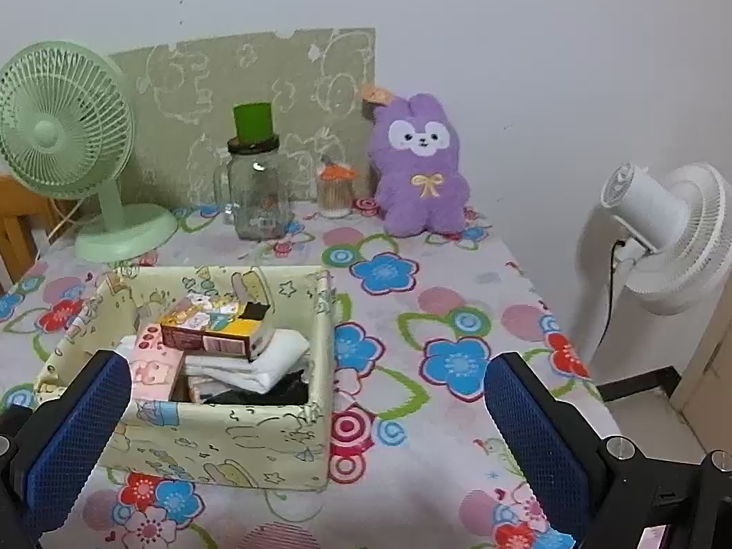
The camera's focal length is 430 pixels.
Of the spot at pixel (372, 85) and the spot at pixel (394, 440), the spot at pixel (372, 85) is higher.
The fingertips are 0.188 m off the work surface.
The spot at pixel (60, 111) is 0.228 m above the work surface.
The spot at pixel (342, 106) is 0.151 m above the work surface.
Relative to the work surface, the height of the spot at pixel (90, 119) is 0.208 m.
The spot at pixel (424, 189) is 0.064 m above the work surface.
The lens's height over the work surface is 0.280 m.
